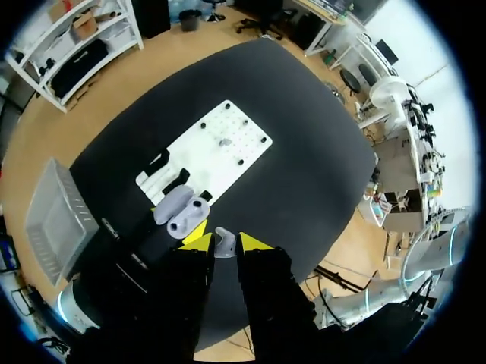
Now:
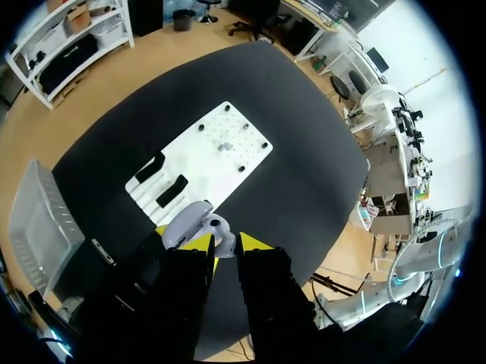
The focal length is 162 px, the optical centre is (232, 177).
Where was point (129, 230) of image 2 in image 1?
[138, 220]
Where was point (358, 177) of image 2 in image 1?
[365, 170]
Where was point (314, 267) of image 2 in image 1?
[317, 262]
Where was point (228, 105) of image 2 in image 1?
[228, 104]
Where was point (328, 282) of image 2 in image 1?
[337, 278]
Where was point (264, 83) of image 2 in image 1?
[265, 79]
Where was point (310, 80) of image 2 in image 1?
[313, 75]
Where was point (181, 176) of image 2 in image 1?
[183, 169]
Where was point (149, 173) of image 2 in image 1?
[156, 167]
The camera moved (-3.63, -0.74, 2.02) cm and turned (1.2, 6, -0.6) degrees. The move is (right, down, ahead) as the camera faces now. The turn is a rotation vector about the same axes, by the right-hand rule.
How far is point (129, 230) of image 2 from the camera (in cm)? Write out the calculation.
Match in image 1: (138, 220)
Lens distortion: too large to triangulate
Depth by eye ≈ 26.1 cm
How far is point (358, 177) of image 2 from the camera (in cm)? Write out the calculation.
Match in image 1: (365, 170)
Lens distortion: too large to triangulate
Depth by eye ≈ 45.9 cm
